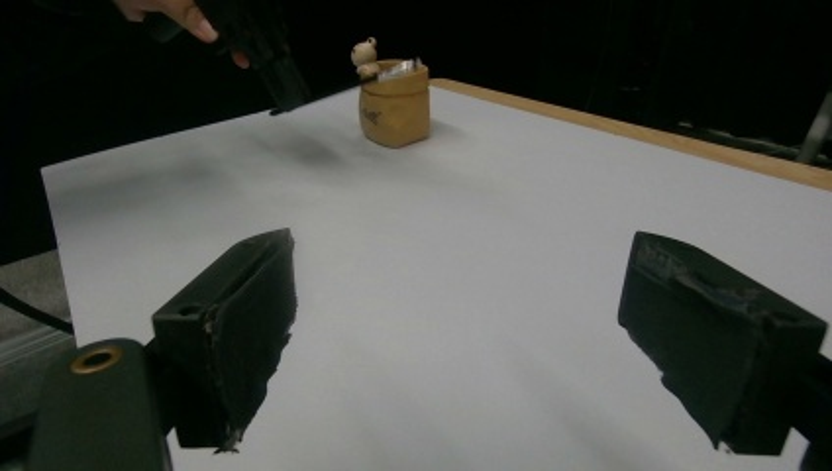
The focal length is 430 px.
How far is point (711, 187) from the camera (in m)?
0.361
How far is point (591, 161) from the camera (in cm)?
41.4
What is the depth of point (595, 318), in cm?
24.4
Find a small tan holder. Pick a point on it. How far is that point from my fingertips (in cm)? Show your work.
Where the fingertips would meet: at (448, 267), depth ~ 11.2 cm
Small tan holder: at (393, 101), depth ~ 43.7 cm
Forward = object depth - fingertip depth = 43.7 - 11.2 = 32.5 cm
Right of the fingertips ~ -3.0 cm
Down from the fingertips ~ -14.7 cm
Straight-line distance = sqrt(forward**2 + right**2 + down**2) = sqrt(32.5**2 + (-3.0)**2 + (-14.7)**2) = 35.8 cm
